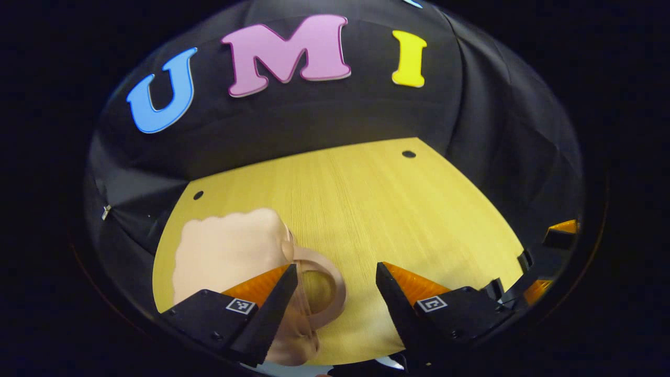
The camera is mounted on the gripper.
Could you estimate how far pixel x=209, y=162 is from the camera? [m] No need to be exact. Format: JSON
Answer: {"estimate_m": 0.50}
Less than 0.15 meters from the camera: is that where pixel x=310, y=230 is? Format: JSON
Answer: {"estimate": false}
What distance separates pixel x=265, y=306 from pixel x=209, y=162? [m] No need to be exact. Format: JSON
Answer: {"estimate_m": 0.64}
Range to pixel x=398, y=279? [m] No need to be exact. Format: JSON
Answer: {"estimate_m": 0.10}
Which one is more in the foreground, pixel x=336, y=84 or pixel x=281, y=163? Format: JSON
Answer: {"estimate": "pixel x=336, y=84"}
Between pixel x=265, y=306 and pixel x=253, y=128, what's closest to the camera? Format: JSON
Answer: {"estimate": "pixel x=265, y=306"}
